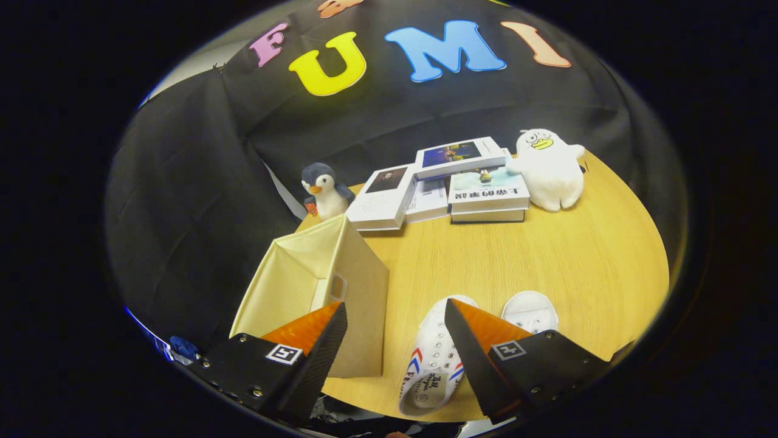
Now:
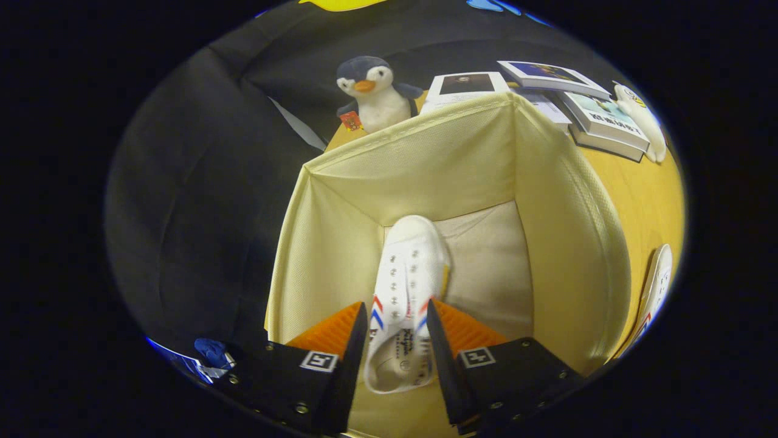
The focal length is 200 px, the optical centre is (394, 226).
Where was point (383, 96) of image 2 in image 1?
[328, 195]
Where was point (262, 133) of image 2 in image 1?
[259, 198]
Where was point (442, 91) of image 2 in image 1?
[368, 189]
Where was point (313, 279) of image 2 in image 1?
[264, 288]
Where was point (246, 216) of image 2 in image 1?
[238, 261]
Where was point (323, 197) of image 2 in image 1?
[277, 256]
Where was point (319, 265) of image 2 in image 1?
[268, 284]
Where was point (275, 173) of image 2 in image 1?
[265, 232]
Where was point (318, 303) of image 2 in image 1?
[263, 298]
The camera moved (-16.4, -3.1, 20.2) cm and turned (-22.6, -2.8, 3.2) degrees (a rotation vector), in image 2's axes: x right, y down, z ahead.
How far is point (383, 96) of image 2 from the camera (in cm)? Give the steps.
In image 1: (328, 195)
Lens distortion: too large to triangulate
Depth ≈ 29.2 cm
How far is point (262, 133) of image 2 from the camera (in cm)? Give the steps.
In image 1: (259, 198)
Lens distortion: too large to triangulate
Depth ≈ 62.7 cm
